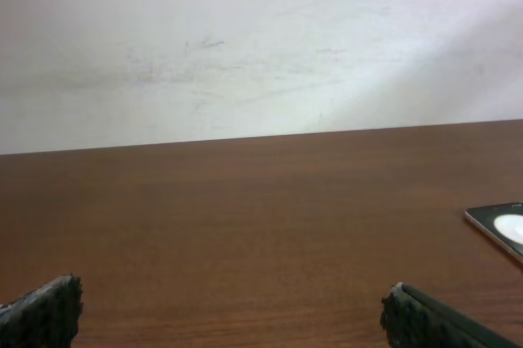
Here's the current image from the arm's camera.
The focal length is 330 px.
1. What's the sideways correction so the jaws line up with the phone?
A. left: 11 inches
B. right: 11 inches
B. right: 11 inches
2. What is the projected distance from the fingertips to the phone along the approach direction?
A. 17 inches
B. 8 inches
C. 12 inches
B. 8 inches
